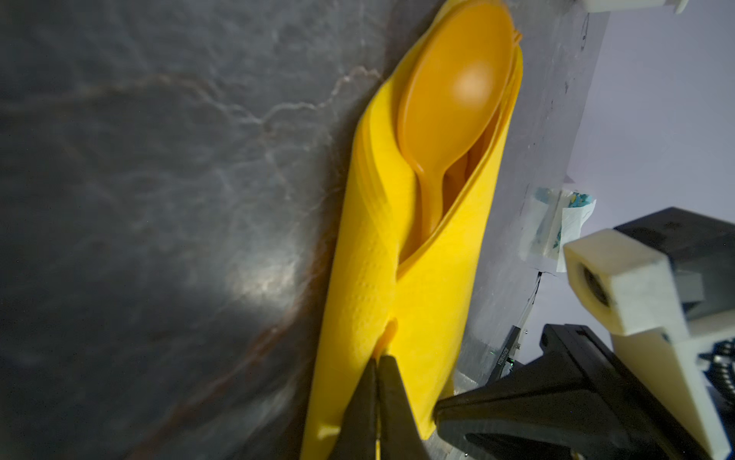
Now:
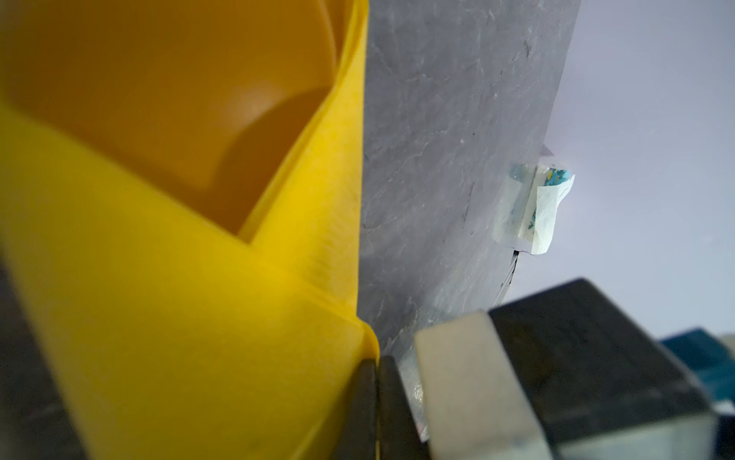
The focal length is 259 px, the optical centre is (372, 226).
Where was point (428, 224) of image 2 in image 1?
[506, 204]
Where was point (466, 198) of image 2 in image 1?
[524, 195]
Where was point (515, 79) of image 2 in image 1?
[558, 109]
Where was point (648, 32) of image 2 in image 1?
[657, 81]
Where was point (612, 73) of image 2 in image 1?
[627, 113]
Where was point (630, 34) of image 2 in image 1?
[641, 82]
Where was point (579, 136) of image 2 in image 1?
[599, 166]
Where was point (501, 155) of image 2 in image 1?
[544, 168]
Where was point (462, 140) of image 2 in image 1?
[528, 146]
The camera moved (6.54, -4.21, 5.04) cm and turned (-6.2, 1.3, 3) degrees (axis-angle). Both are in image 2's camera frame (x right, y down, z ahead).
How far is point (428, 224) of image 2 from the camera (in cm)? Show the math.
In image 1: (506, 204)
Lens distortion: small
Without the rotation = (506, 204) rotated by (6.2, -1.3, -3) degrees = (499, 169)
Shift in x = 499 − 428 = 71 px
Pixels from centre = 499 − 372 = 127 px
Depth = (focal length × move right − pixels from centre × move ahead) ÷ shift = (259 × 6.54 − 127 × 5.04) ÷ 71 = (1693.86 − 640.08) ÷ 71 = 1053.78 ÷ 71 = 14.8 cm
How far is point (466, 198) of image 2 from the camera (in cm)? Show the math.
In image 1: (524, 195)
Lens distortion: small
Without the rotation = (524, 195) rotated by (6.2, -1.3, -3) degrees = (517, 159)
Shift in x = 517 − 466 = 51 px
Pixels from centre = 517 − 372 = 145 px
Depth = (focal length × move right − pixels from centre × move ahead) ÷ shift = (259 × 6.54 − 145 × 5.04) ÷ 51 = (1693.86 − 730.8) ÷ 51 = 963.06 ÷ 51 = 18.9 cm
